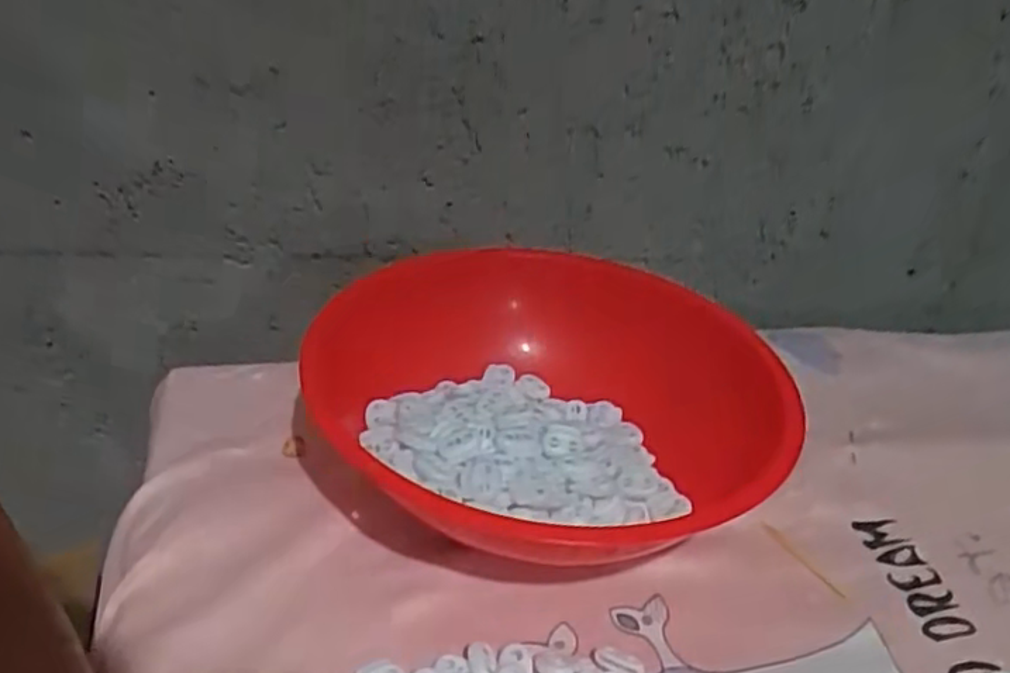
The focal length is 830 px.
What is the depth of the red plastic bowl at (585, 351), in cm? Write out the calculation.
Edges: (300, 357), (799, 456)
Physical size ~ 27.4 cm
Apparent size = sqrt((799 - 300)**2 + (456 - 357)**2) = 509 px
Depth = focal length * physical size / apparent size = 830 * 27.4 / 509 = 44.7 cm
